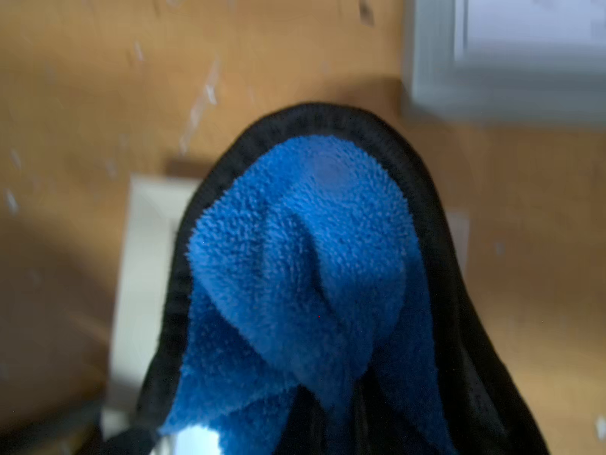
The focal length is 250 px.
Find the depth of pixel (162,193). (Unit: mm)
129 millimeters
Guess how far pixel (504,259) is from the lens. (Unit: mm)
115 millimeters
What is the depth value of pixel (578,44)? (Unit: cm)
10 centimeters
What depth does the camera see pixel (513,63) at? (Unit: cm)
10 centimeters
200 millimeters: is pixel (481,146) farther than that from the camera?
no
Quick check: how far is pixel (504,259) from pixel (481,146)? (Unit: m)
0.05 meters
